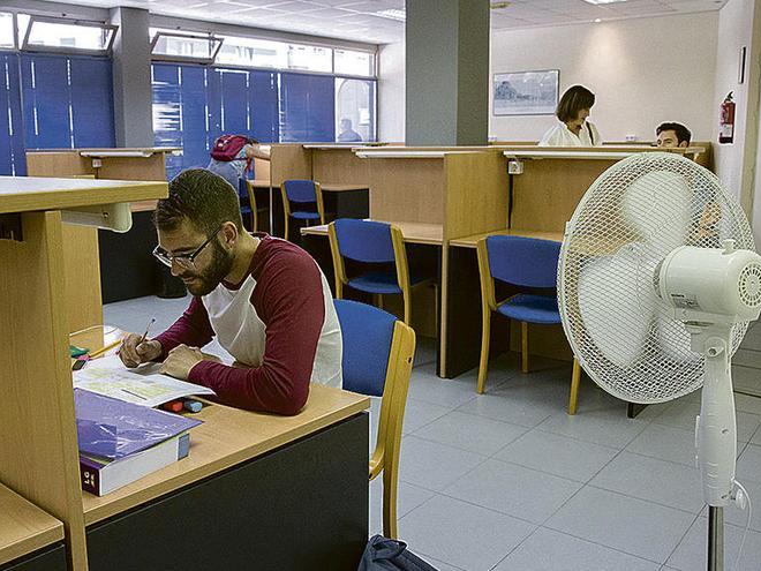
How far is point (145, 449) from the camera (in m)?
1.130
